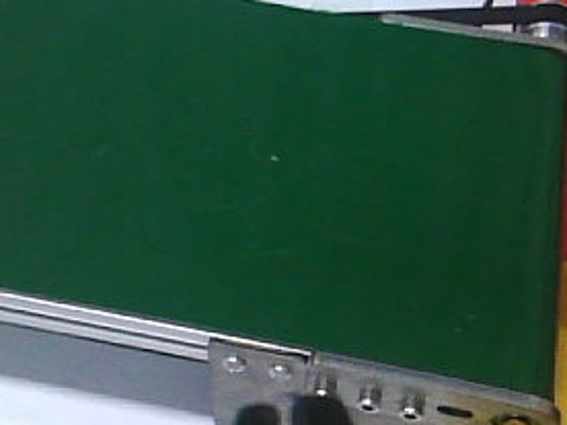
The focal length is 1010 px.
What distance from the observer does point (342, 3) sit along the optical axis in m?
0.505

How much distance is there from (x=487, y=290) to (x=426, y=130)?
69 millimetres

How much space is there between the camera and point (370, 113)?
0.378 meters

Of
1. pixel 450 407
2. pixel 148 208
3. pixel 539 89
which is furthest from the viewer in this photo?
pixel 539 89

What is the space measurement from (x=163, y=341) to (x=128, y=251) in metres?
0.033

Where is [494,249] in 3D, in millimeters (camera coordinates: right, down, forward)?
(72, 13, 347)

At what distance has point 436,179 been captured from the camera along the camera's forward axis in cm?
36.3

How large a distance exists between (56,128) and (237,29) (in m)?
0.082

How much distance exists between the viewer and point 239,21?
0.401 meters

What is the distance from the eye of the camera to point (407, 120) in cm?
37.7

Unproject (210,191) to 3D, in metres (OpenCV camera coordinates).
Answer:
(-0.026, -0.007, 0.357)

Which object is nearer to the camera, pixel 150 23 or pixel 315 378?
pixel 315 378

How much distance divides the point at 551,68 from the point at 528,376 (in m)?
0.132

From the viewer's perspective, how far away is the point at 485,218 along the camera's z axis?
35.3cm

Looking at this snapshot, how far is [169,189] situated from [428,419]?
0.390 feet

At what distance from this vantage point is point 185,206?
353 mm

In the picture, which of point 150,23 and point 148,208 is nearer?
point 148,208

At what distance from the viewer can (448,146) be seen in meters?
0.371

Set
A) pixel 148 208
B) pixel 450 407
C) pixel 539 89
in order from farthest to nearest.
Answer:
pixel 539 89 → pixel 148 208 → pixel 450 407

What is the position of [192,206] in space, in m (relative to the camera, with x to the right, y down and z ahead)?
(-0.032, -0.002, 0.353)

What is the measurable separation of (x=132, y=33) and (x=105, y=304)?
12.0cm

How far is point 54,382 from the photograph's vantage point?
391mm
